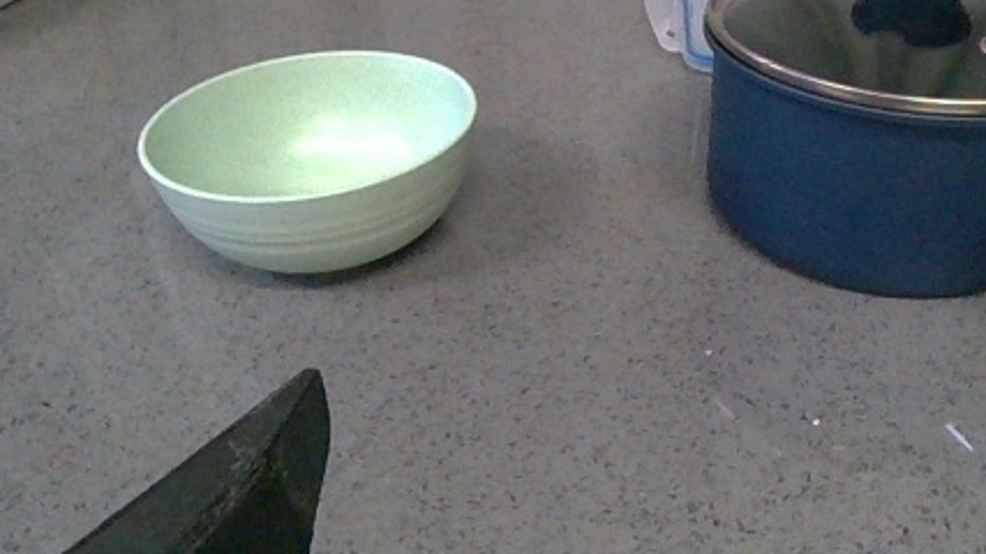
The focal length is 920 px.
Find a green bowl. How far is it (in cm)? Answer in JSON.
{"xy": [305, 165], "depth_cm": 42.2}
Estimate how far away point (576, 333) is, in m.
0.341
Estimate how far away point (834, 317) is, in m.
0.349
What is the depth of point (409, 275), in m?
0.372
